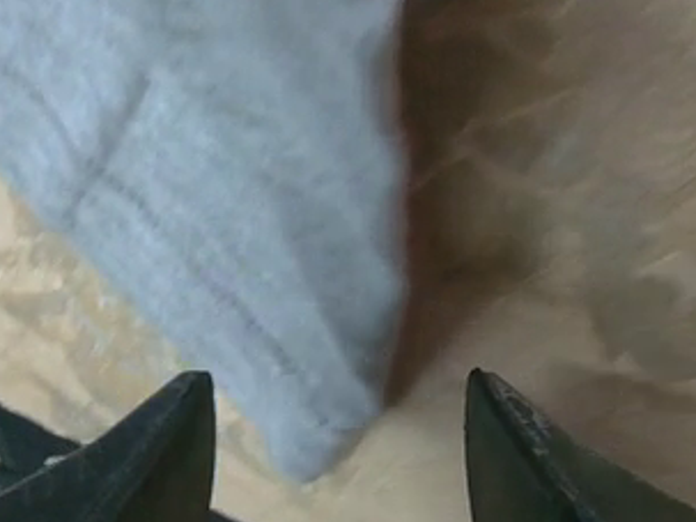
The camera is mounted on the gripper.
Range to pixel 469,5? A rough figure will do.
6 inches.
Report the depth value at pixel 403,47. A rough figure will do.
6 inches.
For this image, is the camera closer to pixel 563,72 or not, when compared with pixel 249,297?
Yes.
